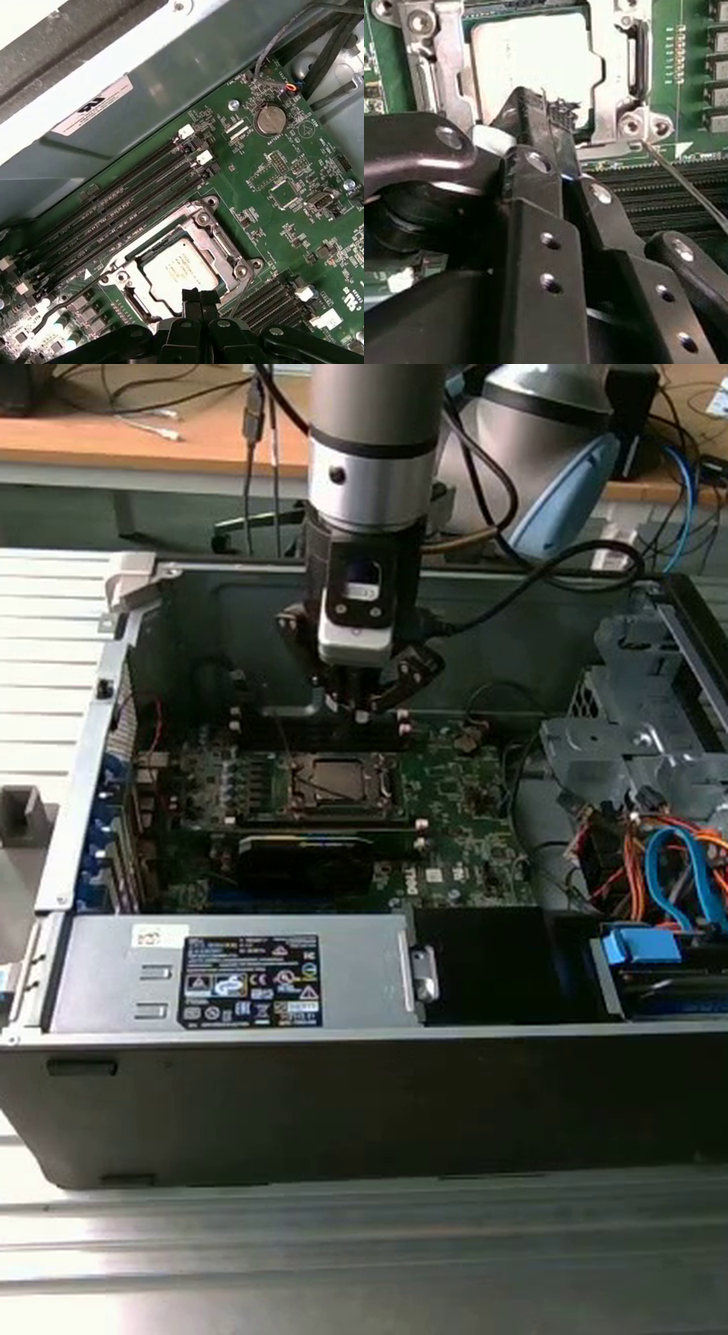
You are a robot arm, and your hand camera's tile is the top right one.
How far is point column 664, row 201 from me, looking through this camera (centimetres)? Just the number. 24.0
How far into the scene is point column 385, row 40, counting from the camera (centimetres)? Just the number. 19.6
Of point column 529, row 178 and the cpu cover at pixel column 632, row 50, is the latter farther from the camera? Yes
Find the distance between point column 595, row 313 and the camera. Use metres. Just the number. 0.091
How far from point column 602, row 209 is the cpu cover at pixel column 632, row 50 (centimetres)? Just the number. 9.3
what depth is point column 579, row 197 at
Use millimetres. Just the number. 128
